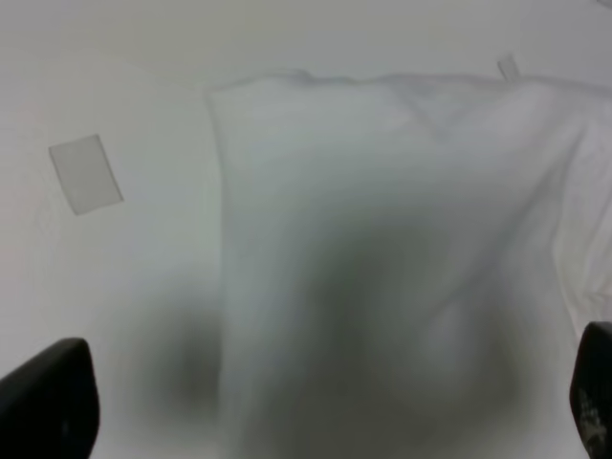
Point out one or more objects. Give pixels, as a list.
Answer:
- shirt (383,248)

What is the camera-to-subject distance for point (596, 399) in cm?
9.5

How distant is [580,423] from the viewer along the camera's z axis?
0.311ft
